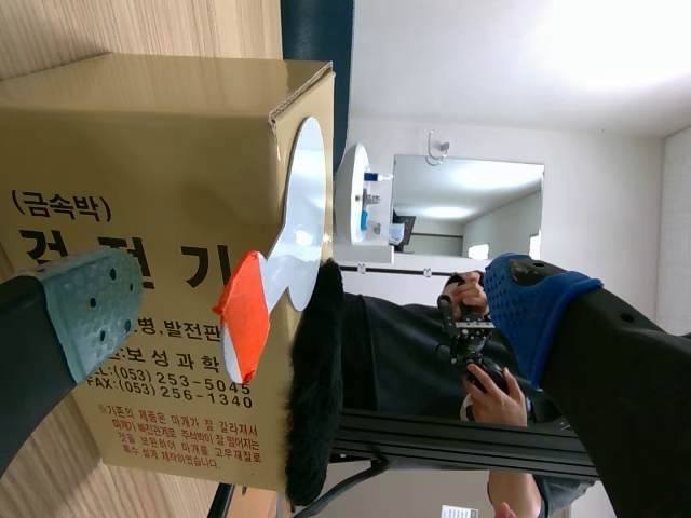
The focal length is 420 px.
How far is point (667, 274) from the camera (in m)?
2.32
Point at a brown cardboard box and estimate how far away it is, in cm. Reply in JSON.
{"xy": [162, 151], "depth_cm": 11.7}
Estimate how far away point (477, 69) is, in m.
1.96
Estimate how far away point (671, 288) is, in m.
2.30
